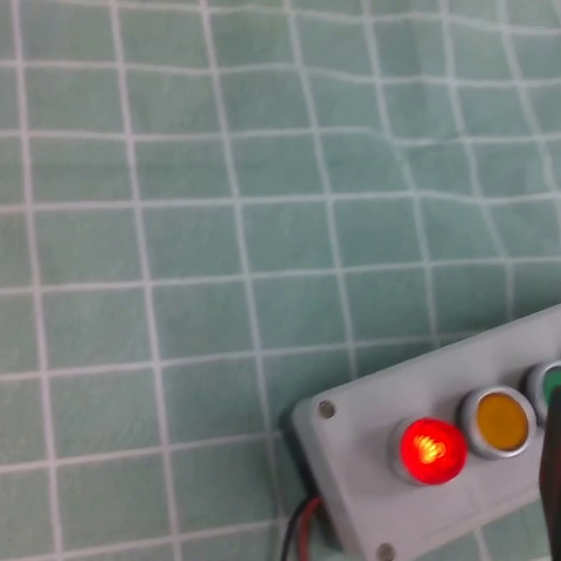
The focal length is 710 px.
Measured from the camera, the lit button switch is 26 centimetres away.
